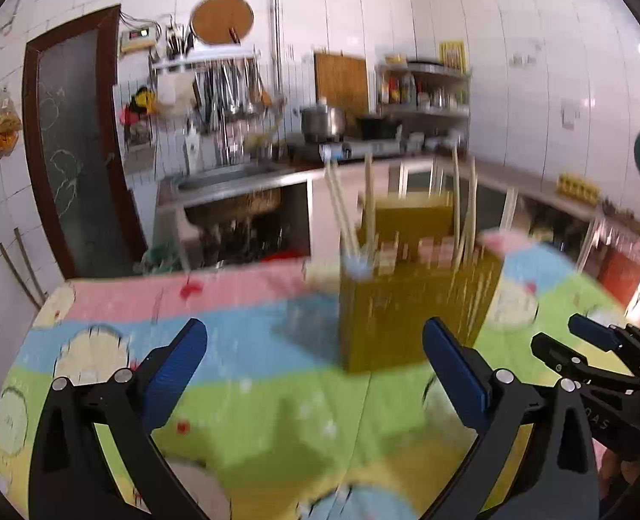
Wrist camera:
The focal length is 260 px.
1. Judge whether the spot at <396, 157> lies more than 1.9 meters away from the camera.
Nope.
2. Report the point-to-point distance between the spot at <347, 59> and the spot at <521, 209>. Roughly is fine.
Just about 1.5 meters.
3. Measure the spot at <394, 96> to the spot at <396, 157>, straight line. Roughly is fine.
Just about 0.7 meters.
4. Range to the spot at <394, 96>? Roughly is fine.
Close to 1.7 meters.
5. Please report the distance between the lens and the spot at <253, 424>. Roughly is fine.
About 0.2 meters.
